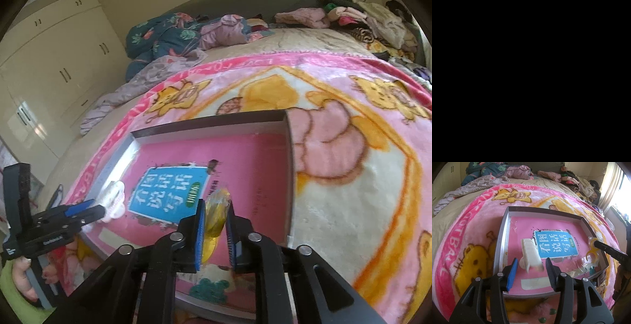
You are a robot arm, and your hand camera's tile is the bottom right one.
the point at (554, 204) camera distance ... 13.7 inches
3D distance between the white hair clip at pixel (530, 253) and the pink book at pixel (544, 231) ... 4.7 inches
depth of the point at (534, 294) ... 4.6 inches
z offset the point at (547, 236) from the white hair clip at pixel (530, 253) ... 3.6 inches
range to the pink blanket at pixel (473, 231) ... 6.9 inches
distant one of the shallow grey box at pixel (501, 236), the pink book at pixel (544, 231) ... the pink book
